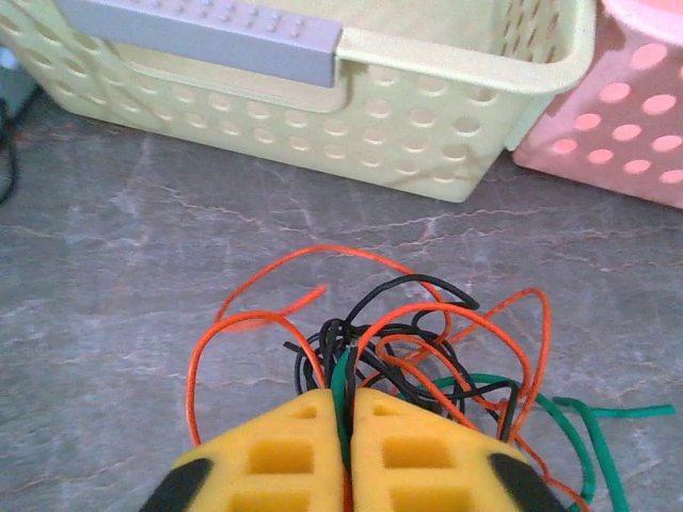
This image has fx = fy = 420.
**Question:** Is the grey bar at (203,37) situated within 200 mm of the tips of the gripper's fingers, straight-line?
**Answer:** Yes

**Question:** Looking at this photo, which direction (right or left) should the gripper shift to line up with the green basket at (427,117)?
**Answer:** right

**Question:** Which way in the image, up or down, should the robot move the green basket at (427,117) to put it at the grey bar at (203,37)?
**Answer:** up

**Question:** Would the fingertips undershoot the level of the green basket at (427,117) were the gripper moved 30 mm forward along its axis?
**Answer:** Yes

